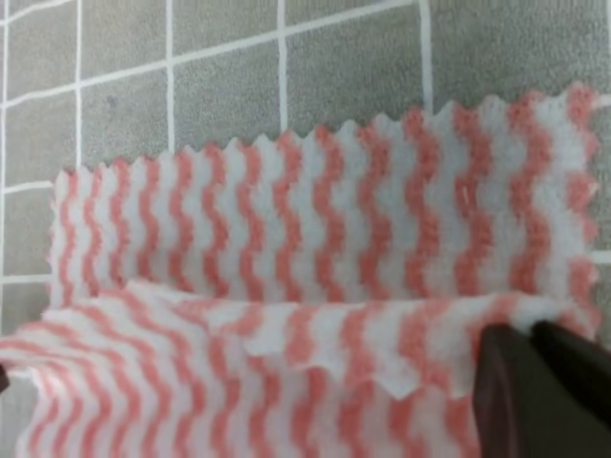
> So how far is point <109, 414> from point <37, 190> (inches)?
4.2 inches.
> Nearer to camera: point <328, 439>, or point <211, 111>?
Point <328, 439>.
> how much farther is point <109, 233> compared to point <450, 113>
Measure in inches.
2.2 inches.
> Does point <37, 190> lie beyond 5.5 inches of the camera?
Yes.
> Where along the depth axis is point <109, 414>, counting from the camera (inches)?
7.6 inches.
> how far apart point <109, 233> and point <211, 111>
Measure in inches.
2.4 inches.
